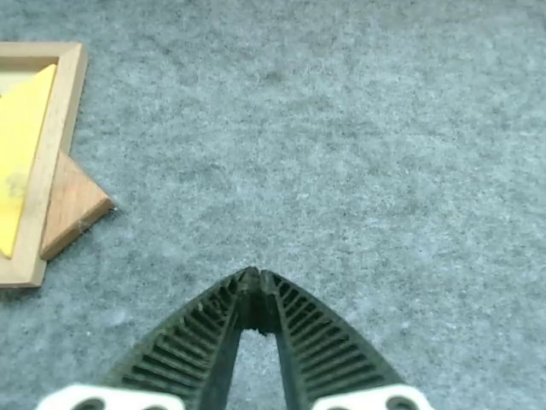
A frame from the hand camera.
Q1. Give the depth of pixel (262, 109) relative to the camera. Use centimetres. Answer in JSON.
A1. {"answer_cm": 19.3}

Q2. Give the depth of pixel (368, 174) relative to the camera. Use centimetres. Answer in JSON.
A2. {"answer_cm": 18.2}

Q3. Give the depth of the brown triangle at (73, 206) relative to the camera. Use centimetres. Answer in JSON.
A3. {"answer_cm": 16.0}

Q4. Give the depth of pixel (12, 70) relative to the camera. Use centimetres. Answer in JSON.
A4. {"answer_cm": 19.3}

Q5. Give the depth of pixel (2, 79) relative to the camera. Use centimetres. Answer in JSON.
A5. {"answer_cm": 19.1}

